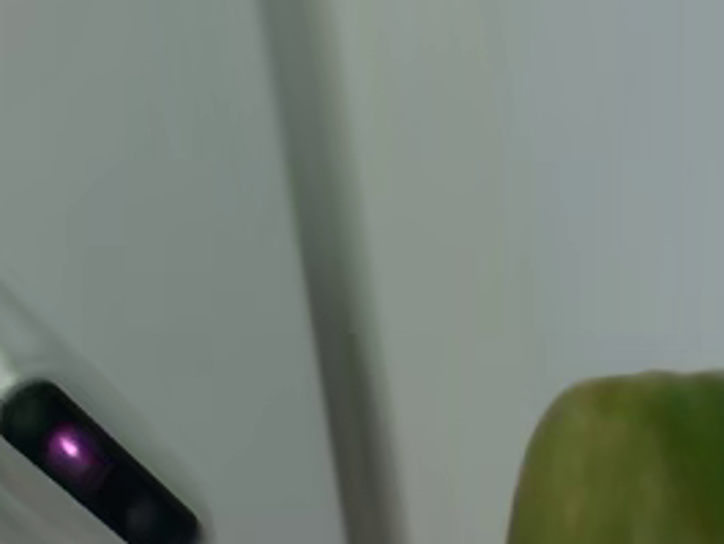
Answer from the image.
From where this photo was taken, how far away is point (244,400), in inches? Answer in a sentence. As far as I can tell, point (244,400) is 56.4 in from the camera.
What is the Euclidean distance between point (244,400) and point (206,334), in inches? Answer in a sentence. The distance of point (244,400) from point (206,334) is about 2.7 in.
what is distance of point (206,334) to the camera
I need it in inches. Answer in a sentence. The depth of point (206,334) is 55.5 in.
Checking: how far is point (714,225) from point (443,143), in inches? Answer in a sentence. A straight line from point (714,225) to point (443,143) would be 13.0 in long.
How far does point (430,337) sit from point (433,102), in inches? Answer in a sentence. From point (433,102) to point (430,337) it is 7.5 in.
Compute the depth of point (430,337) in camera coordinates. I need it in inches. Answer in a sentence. Seen from the camera, point (430,337) lies at a depth of 45.9 in.
